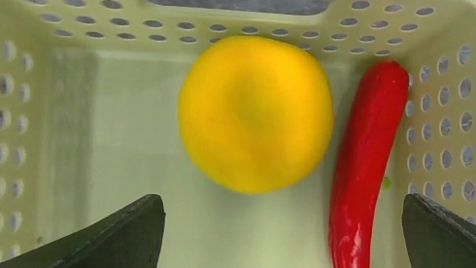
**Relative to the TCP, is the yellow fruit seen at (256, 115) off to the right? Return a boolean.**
false

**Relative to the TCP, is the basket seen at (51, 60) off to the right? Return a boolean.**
false

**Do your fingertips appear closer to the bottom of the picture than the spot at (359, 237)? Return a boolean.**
false

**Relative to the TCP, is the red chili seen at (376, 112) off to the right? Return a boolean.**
true

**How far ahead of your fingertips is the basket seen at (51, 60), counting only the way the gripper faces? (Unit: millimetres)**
89 mm

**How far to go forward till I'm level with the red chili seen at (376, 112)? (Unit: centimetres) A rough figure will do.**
7 cm

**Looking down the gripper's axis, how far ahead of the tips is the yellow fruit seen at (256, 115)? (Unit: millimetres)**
43 mm

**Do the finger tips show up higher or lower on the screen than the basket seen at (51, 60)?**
lower

